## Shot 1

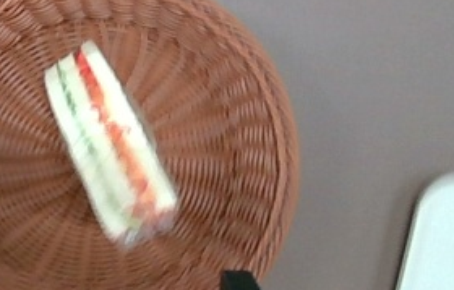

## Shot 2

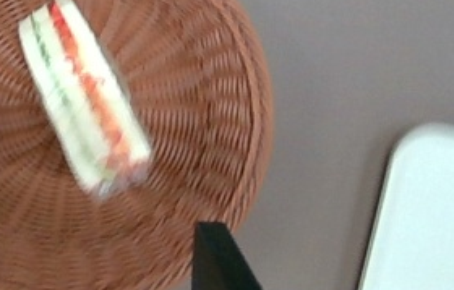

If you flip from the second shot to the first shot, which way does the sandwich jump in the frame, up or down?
down
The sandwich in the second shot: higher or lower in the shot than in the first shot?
higher
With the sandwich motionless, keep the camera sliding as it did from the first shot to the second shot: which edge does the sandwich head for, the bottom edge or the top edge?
the top edge
